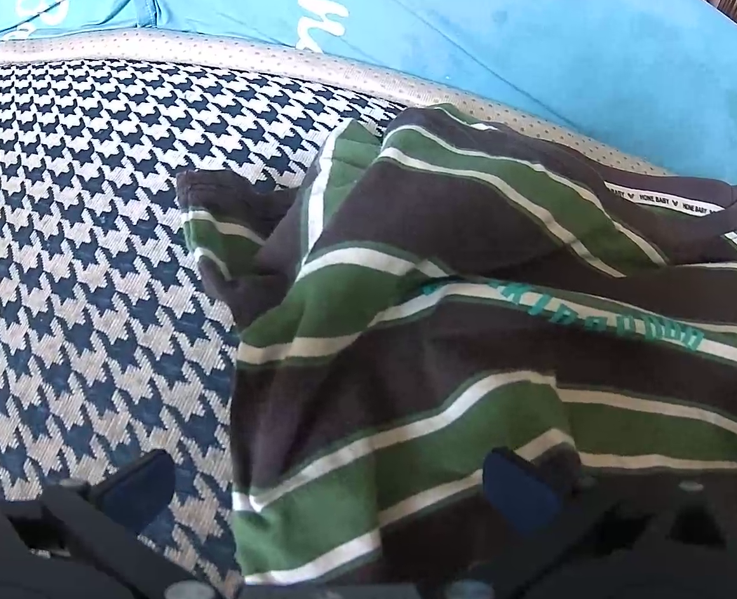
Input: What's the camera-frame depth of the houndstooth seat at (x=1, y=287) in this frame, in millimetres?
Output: It's about 193mm away.
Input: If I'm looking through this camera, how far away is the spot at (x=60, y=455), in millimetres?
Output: 156mm or so.
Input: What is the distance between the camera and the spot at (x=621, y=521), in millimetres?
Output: I'd estimate 76mm.
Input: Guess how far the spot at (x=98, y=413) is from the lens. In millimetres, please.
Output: Depth: 170mm.
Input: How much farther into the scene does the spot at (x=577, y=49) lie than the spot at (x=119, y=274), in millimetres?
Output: The gap is 94mm.
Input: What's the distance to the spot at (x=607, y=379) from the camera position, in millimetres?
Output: It's roughly 204mm from the lens.
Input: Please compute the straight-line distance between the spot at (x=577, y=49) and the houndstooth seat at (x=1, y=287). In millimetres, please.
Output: The distance is about 410mm.
